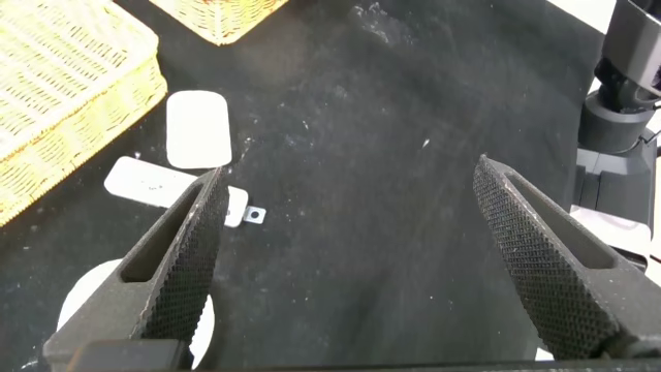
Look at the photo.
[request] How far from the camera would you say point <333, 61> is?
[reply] 0.446 m
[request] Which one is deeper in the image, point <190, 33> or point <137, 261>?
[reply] point <190, 33>
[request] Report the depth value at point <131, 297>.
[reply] 0.071 m
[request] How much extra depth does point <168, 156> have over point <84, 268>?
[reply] 0.056 m
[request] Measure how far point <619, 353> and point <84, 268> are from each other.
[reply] 0.336 m
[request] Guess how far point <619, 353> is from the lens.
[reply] 0.065 m
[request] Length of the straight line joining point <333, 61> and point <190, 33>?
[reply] 0.183 m
